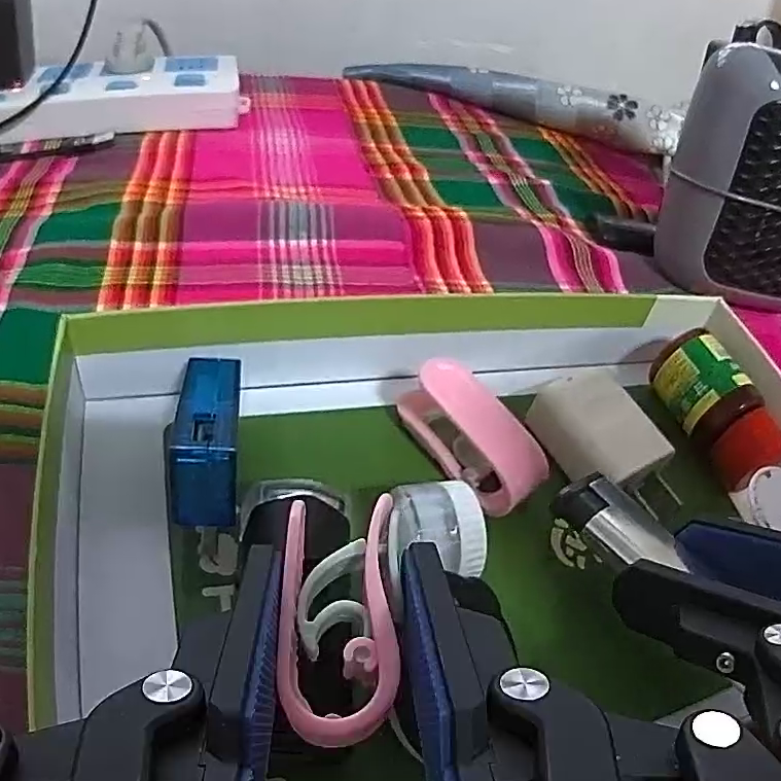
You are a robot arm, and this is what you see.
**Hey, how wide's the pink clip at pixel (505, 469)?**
Approximately 25 mm.

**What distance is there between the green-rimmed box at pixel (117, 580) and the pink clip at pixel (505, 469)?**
Just about 106 mm.

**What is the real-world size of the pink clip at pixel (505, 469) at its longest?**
close to 43 mm

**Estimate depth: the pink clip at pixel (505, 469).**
The depth is 165 mm.

